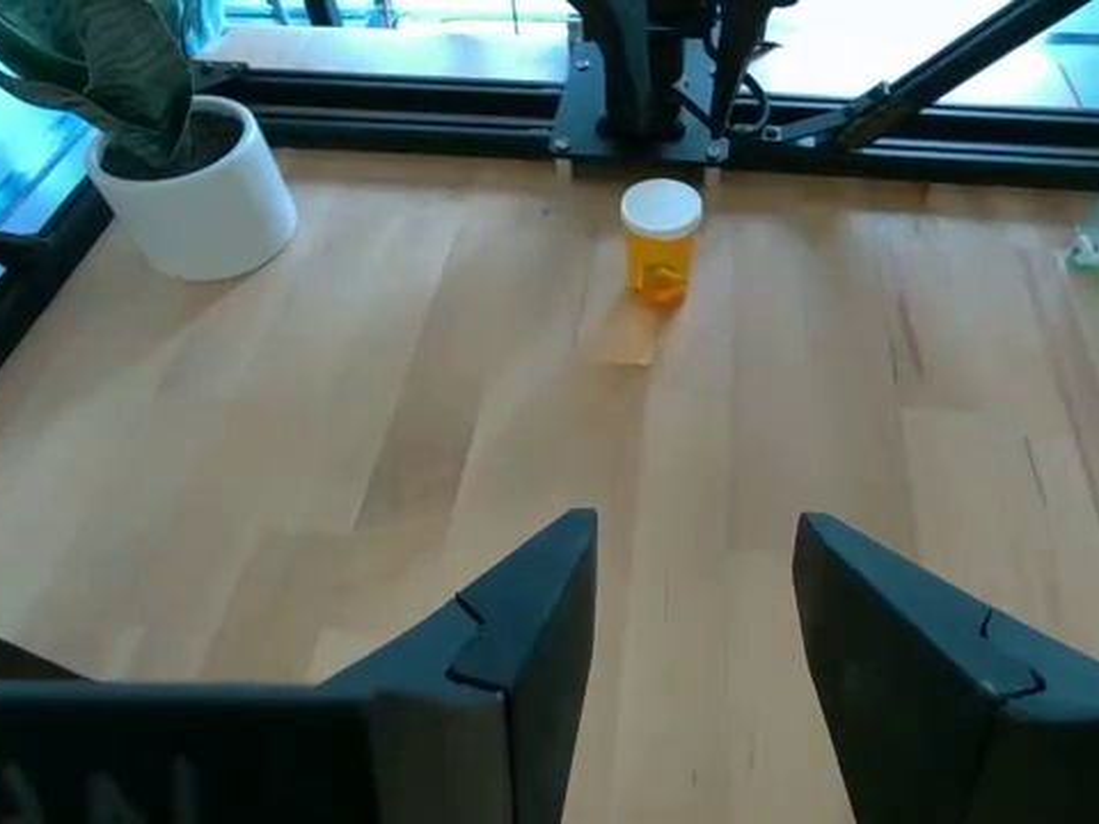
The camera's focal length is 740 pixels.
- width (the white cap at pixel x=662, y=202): 0.045m
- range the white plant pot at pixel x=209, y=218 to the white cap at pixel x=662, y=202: 0.279m
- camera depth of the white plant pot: 0.452m
